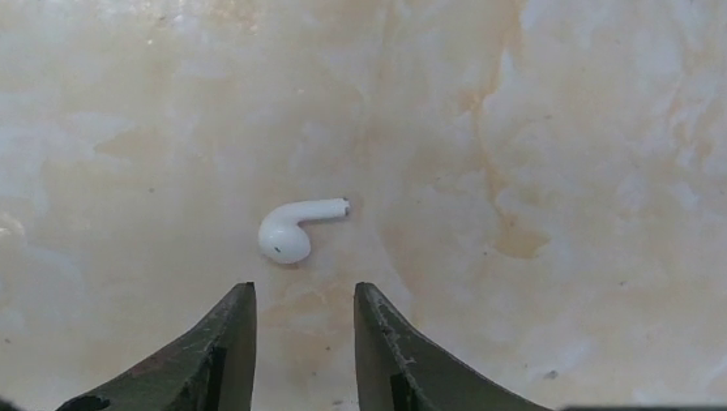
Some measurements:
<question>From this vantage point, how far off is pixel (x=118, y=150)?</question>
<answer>About 173 mm</answer>
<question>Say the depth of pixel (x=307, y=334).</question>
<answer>About 197 mm</answer>
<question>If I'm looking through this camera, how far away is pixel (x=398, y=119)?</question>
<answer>About 190 mm</answer>
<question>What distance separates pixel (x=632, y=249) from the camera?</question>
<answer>About 218 mm</answer>
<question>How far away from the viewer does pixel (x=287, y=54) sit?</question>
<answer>About 178 mm</answer>
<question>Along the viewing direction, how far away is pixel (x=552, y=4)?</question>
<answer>About 193 mm</answer>
